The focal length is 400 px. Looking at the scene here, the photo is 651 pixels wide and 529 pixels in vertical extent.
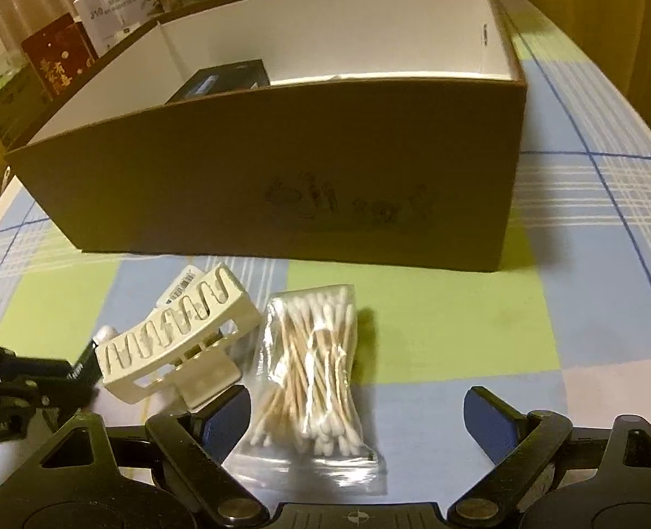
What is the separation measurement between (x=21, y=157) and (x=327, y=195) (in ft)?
0.744

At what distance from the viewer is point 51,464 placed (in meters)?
0.064

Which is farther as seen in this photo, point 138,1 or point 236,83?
point 138,1

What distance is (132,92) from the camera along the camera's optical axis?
0.359 meters

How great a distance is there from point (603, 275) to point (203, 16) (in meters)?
0.431

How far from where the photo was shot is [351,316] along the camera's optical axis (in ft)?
0.617

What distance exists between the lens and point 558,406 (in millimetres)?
159

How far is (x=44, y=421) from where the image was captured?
157 millimetres

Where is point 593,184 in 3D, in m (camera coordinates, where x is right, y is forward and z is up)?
(0.189, 0.240, 0.061)

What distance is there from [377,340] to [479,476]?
86 millimetres

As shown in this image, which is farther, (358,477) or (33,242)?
(33,242)

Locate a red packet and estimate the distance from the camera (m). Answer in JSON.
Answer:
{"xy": [61, 56], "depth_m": 0.473}

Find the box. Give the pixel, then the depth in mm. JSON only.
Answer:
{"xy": [305, 175], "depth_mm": 190}

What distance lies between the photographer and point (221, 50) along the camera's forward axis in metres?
0.392

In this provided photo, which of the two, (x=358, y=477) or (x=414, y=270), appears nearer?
(x=358, y=477)

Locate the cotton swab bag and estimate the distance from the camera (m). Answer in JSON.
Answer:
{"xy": [313, 381], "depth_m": 0.174}

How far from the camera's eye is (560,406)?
0.521ft

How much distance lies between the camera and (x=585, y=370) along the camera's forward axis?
0.166m

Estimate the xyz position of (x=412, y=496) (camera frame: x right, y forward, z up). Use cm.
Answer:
(3.6, 15.2, -10.0)

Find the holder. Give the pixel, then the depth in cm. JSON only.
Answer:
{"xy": [180, 348], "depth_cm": 17.9}

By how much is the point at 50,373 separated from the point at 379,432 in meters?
0.196
